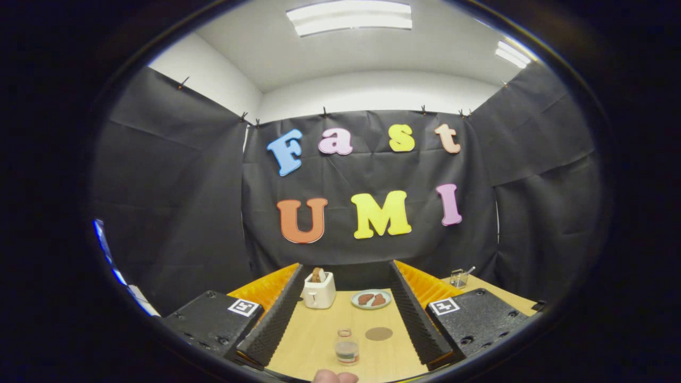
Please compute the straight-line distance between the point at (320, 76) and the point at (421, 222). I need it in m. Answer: Approx. 2.467 metres
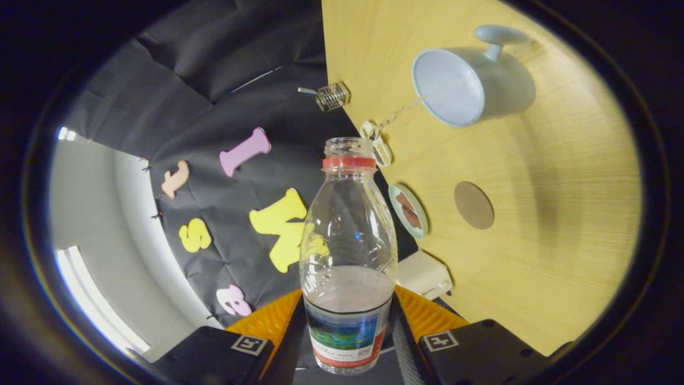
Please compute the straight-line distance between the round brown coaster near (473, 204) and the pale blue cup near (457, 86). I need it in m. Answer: Approx. 0.305 metres
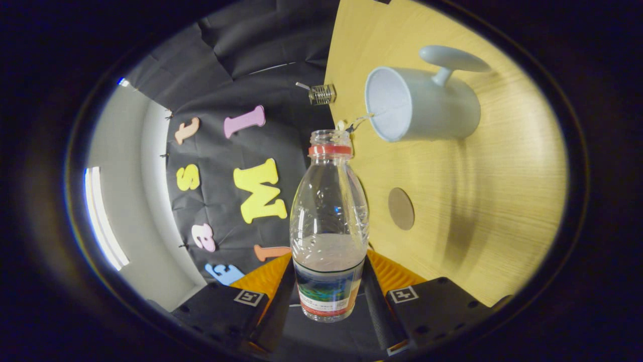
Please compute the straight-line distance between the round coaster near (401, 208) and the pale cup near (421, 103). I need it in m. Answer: Approx. 0.330 metres
